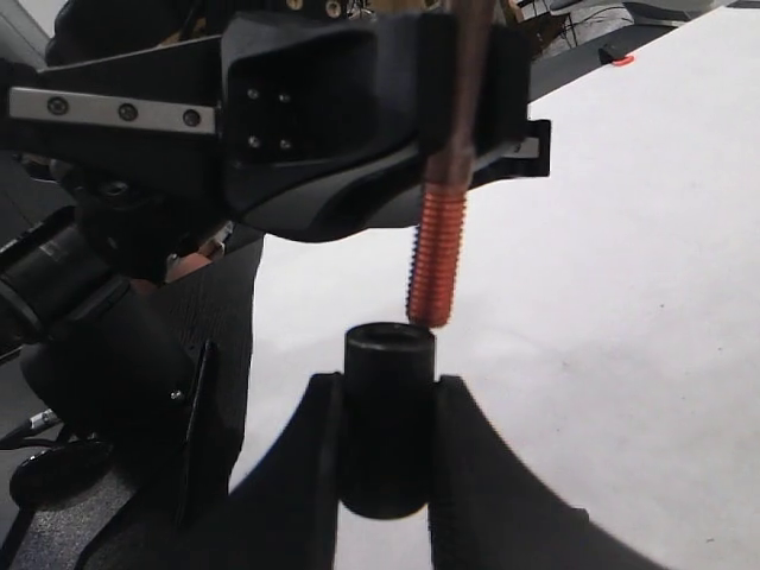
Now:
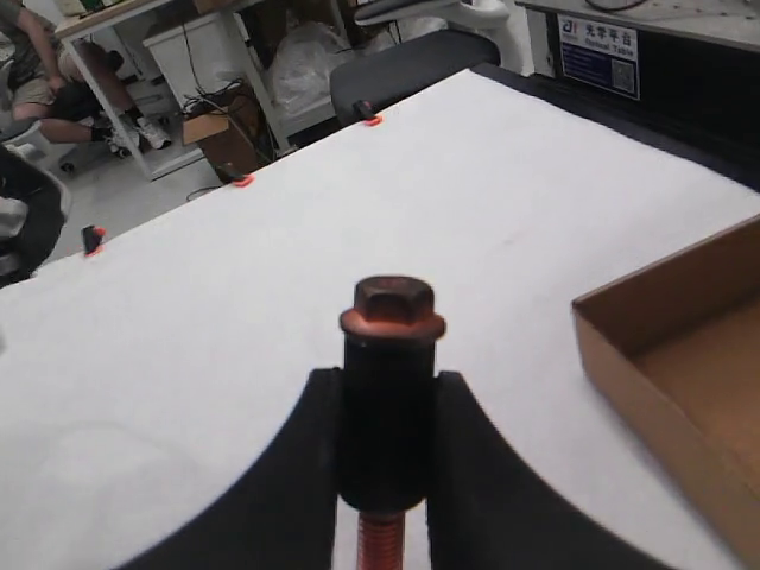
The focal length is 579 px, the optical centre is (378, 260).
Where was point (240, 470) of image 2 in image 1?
[609, 304]
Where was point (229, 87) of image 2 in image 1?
hidden
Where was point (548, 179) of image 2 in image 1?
out of view
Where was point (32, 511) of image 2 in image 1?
hidden
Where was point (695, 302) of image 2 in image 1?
out of view
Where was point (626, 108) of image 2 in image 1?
out of view
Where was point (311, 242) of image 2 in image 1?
[606, 147]
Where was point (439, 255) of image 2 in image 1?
out of view
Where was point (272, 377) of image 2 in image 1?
[611, 240]
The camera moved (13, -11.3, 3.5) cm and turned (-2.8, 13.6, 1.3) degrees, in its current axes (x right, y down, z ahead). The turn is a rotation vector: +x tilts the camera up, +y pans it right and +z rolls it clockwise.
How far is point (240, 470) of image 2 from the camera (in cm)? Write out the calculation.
In image 1: (609, 304)
Lens distortion: small
Without the rotation = (609, 304) rotated by (2.8, -13.6, -1.3) degrees = (461, 270)
Shift in x = 461 - 240 = 221 px
Pixels from centre = 461 - 378 = 83 px
Depth = (focal length * move right - pixels from centre * move ahead) / shift = (579 * 13 - 83 * 3.5) / 221 = (7527 - 290.5) / 221 = 7236.5 / 221 = 32.7 cm
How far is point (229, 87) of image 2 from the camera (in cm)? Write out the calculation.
In image 1: hidden, so can't triangulate
Estimated depth ≈ 244.0 cm
